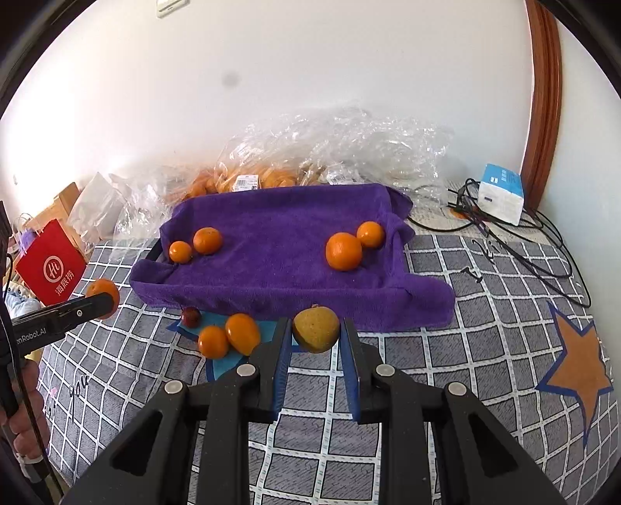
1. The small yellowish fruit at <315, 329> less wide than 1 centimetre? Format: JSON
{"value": false}
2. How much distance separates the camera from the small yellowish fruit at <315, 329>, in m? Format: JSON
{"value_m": 0.108}
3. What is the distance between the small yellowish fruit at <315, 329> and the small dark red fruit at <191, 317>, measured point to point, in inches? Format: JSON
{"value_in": 7.1}
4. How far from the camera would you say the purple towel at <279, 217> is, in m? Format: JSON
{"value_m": 0.358}
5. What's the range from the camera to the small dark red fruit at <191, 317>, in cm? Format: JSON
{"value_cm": 22.7}
